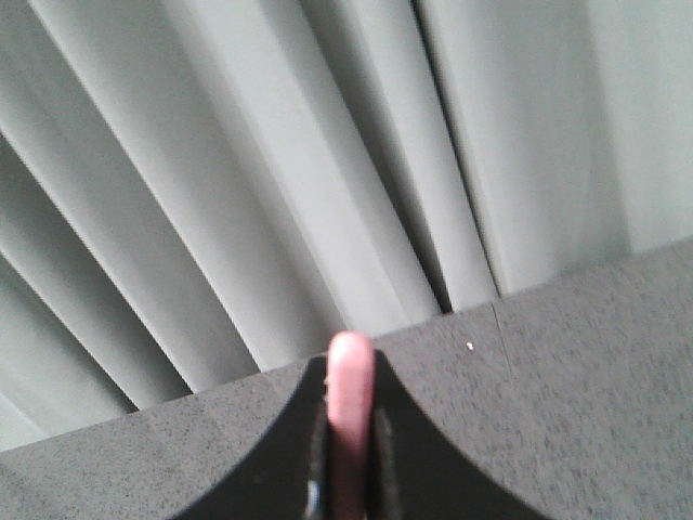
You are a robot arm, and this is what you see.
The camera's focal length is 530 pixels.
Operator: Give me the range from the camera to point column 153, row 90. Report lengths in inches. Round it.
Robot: I'd say 16 inches.
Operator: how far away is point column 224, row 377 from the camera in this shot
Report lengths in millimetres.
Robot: It's about 558 millimetres away.
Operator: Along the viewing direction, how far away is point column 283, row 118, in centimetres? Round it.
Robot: Around 41 centimetres.
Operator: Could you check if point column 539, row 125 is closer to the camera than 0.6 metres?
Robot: Yep
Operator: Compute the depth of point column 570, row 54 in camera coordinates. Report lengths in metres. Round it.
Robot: Its depth is about 0.40 metres.
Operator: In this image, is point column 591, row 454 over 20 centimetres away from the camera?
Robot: Yep
